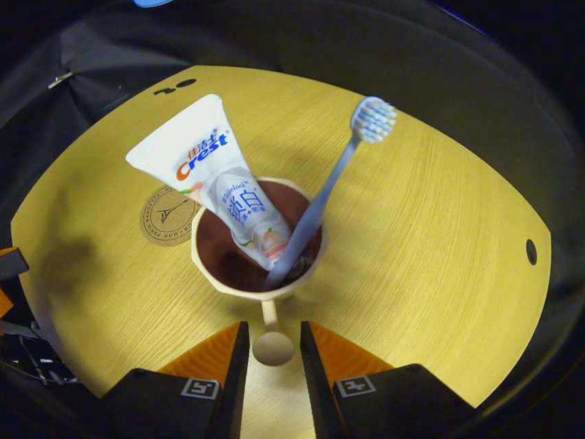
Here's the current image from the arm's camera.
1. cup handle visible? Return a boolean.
True
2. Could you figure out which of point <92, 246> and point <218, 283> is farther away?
Point <92, 246>
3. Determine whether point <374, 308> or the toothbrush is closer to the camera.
The toothbrush
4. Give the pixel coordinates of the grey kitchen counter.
Not in frame
